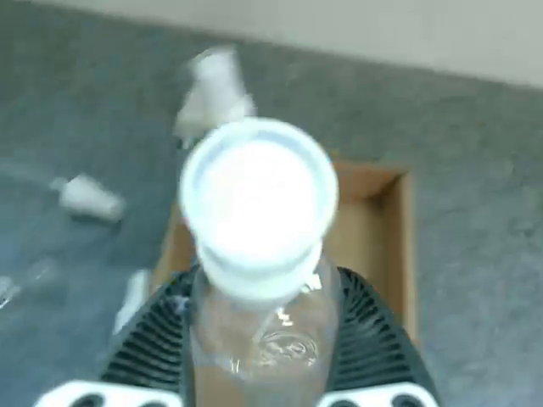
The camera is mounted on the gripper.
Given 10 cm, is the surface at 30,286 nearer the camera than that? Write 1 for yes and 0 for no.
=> 0
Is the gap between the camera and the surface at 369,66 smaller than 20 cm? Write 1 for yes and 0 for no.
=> 0
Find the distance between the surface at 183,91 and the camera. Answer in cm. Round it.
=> About 34 cm.
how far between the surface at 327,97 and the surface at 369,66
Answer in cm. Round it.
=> Roughly 5 cm in a straight line.
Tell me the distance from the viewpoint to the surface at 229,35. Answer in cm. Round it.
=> It's about 37 cm away.
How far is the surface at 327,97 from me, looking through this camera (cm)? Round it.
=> It's about 34 cm away.
